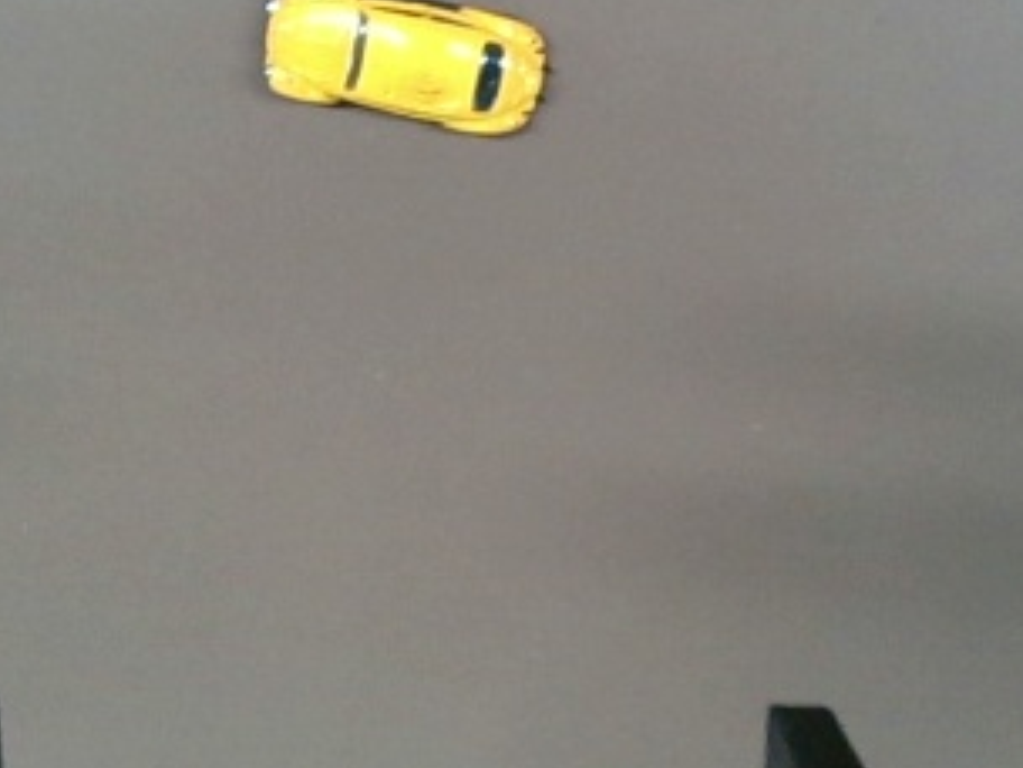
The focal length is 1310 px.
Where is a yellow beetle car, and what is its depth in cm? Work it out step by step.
Pixel: (445, 65)
Endpoints: (266, 29), (544, 83)
Apparent size = sqrt((544 - 266)^2 + (83 - 29)^2) = 283 px
Physical size ≈ 10.7 cm
Distance from the camera = focal length * physical size / apparent size = 1310 * 10.7 / 283 = 49.5 cm
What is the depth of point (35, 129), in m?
0.525
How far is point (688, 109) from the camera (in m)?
0.516
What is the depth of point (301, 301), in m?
0.537
